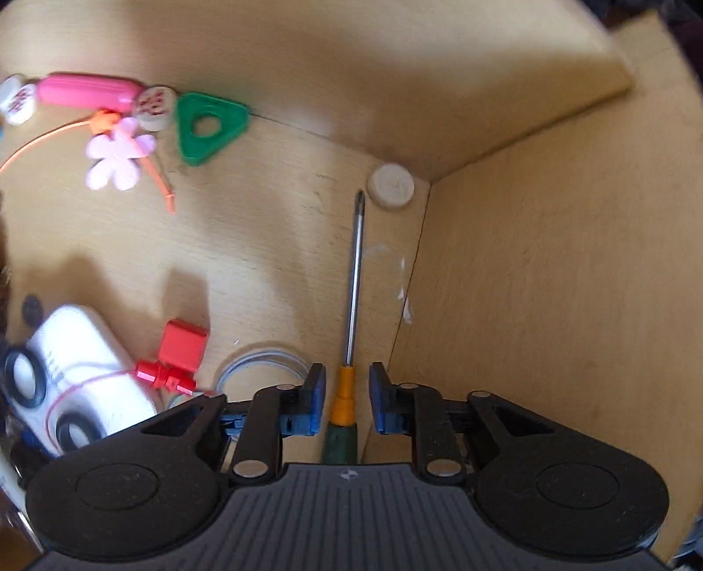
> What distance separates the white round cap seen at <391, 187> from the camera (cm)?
18.1 cm
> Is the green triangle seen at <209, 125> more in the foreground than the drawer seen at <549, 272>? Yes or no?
no
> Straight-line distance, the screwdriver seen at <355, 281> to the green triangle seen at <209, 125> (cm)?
11.9 cm
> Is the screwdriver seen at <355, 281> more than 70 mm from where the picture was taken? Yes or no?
yes
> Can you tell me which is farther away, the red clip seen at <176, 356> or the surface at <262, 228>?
the surface at <262, 228>
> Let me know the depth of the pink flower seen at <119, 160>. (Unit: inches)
5.4 in
